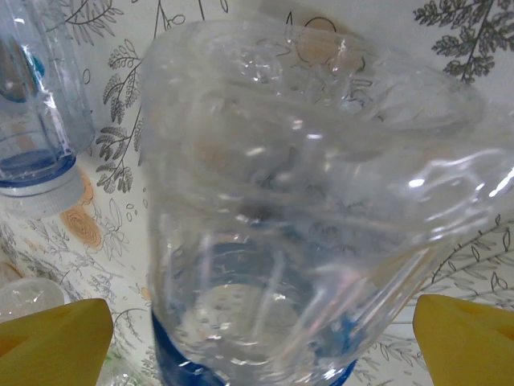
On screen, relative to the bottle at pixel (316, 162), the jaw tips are lower.
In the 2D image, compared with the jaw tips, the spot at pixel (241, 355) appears lower.
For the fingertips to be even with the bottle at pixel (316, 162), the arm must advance 1 in.
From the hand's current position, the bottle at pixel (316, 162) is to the right.
